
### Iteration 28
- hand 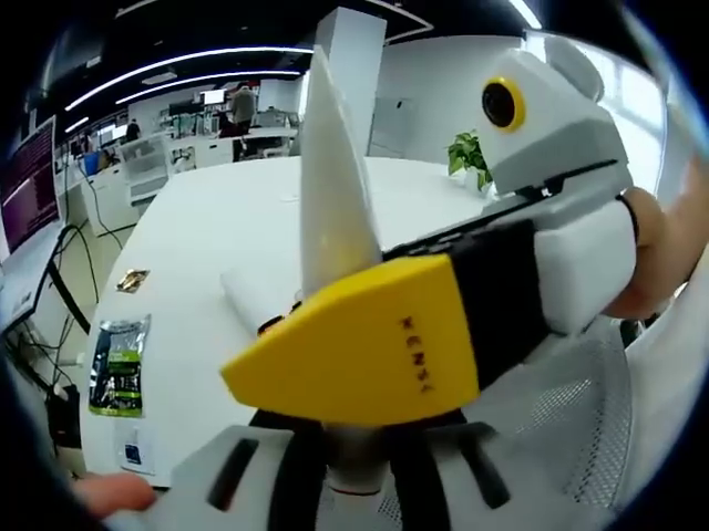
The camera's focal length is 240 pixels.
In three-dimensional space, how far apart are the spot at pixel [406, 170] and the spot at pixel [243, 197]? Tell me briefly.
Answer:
818mm or so.
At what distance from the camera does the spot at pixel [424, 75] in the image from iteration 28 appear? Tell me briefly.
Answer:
Maybe 2279mm.

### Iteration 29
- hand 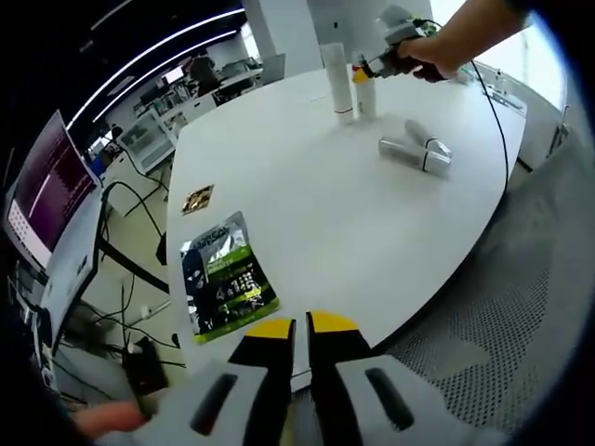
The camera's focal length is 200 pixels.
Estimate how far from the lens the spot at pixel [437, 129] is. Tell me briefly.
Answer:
Depth: 322mm.
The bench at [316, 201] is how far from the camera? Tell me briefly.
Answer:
266mm, roughly.

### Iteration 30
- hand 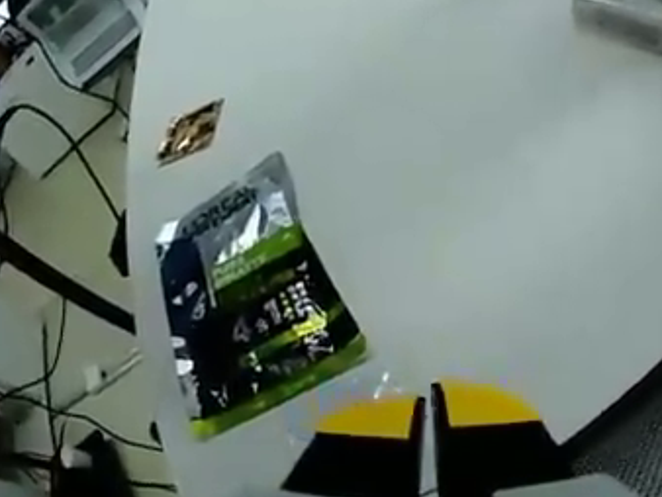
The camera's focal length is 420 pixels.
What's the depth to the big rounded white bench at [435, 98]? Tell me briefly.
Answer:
Maybe 257mm.
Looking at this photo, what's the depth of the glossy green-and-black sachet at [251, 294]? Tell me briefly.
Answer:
239mm from the camera.

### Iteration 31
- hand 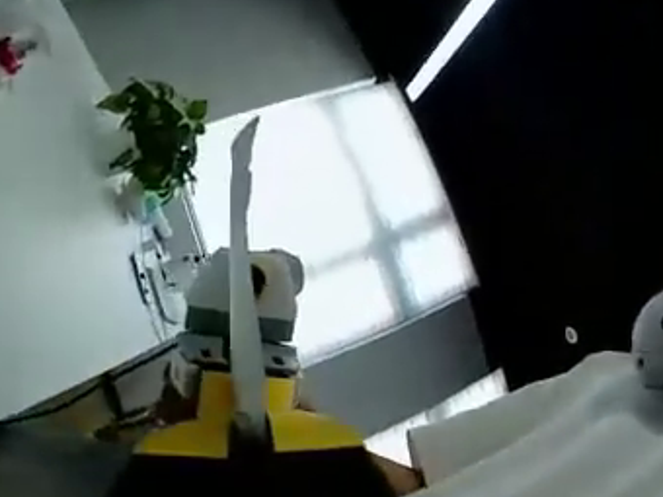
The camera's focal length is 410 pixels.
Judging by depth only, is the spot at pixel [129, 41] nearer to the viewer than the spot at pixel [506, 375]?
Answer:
yes
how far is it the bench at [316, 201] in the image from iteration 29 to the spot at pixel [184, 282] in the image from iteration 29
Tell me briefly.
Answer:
Looks like 218mm.
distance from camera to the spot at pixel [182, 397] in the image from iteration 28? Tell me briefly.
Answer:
172mm or so.
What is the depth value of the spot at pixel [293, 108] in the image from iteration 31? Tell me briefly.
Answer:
Estimated at 2810mm.
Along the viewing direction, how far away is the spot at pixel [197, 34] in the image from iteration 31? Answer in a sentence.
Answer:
I'd estimate 2606mm.
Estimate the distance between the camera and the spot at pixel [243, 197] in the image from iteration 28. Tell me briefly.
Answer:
594mm from the camera.
